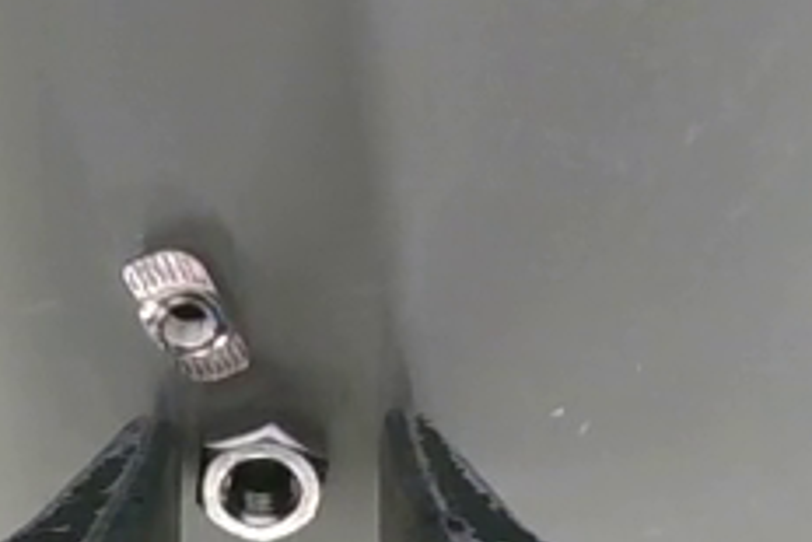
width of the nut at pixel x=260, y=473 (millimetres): 13
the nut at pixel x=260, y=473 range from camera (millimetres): 151
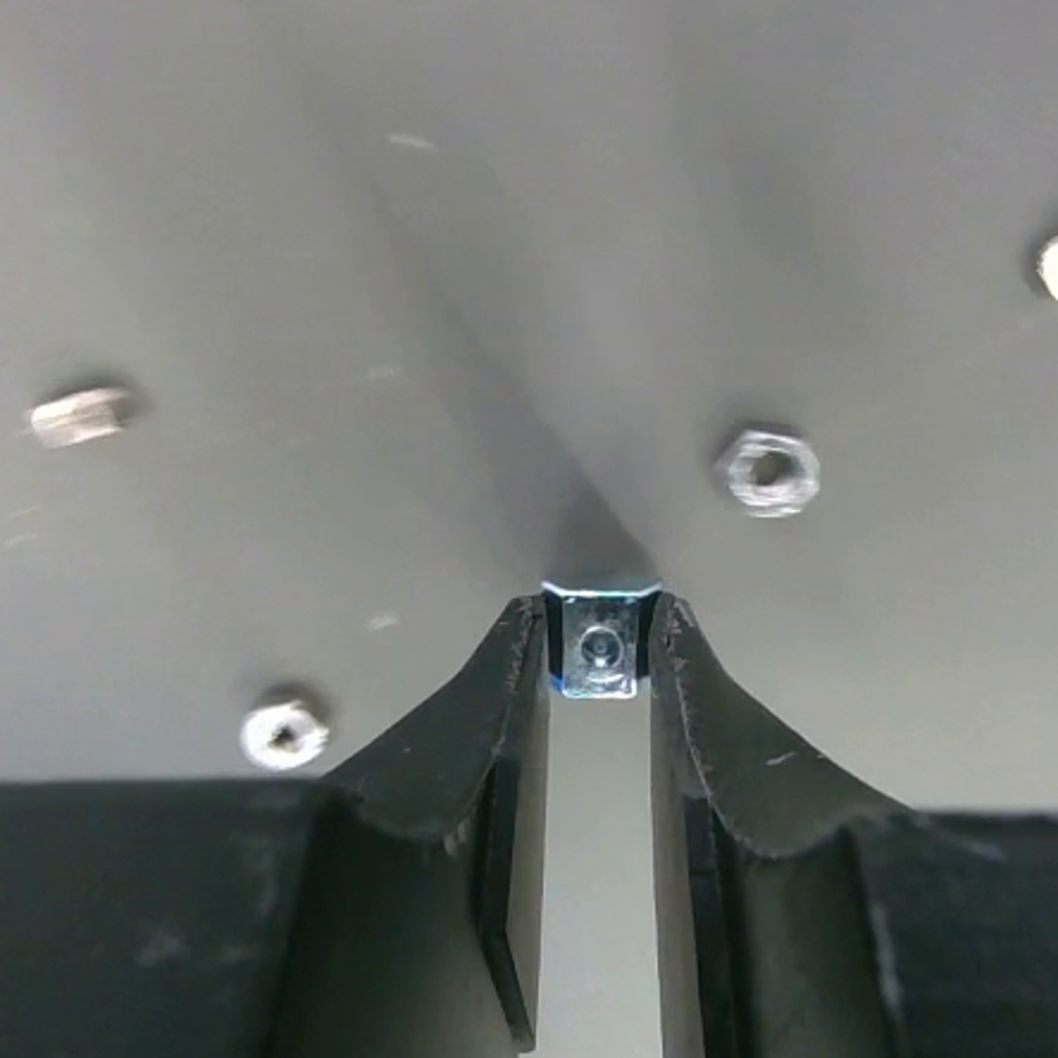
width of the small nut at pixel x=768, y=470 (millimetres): 16
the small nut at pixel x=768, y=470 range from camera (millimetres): 148
